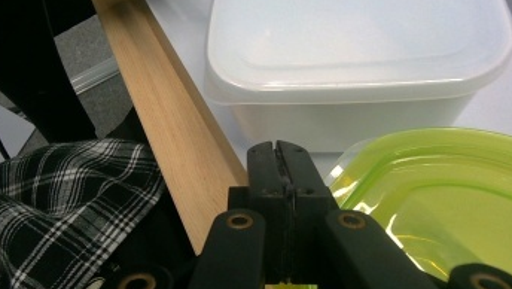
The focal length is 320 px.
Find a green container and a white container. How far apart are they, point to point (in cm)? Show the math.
Green container: at (451, 210), depth ≈ 13.7 cm
White container: at (356, 39), depth ≈ 13.5 cm
Offset across the image ≈ 8.3 cm
Depth offset = 13.7 - 13.5 = 0.2 cm
Straight-line distance = √(offset across the image² + depth offset²) = √(8.3² + 0.2²) = 8.3 cm
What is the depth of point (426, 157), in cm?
14.6
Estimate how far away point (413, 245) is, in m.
0.134
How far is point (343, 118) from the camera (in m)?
0.143
